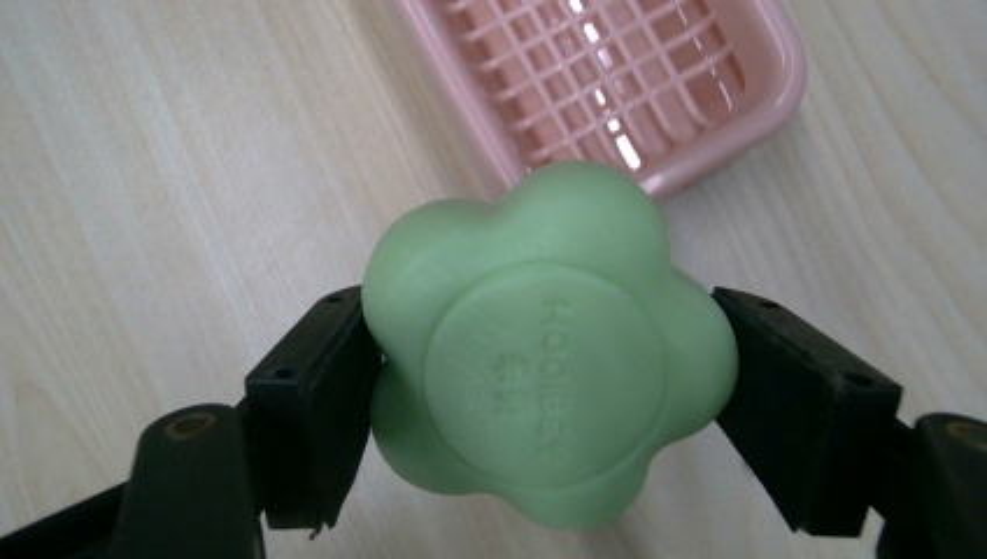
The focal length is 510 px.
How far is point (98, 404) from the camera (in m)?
0.160
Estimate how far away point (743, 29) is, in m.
0.128
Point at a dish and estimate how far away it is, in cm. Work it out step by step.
Location: (650, 80)
Opposite edges: (455, 97), (799, 97)
Apparent size = 799 - 455 = 344 px
Real size ≈ 8.6 cm
Depth = focal length × real size / apparent size = 510 × 8.6 / 344 = 12.8 cm
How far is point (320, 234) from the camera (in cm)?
15.9
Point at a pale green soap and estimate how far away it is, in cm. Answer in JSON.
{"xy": [548, 359], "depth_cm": 7.0}
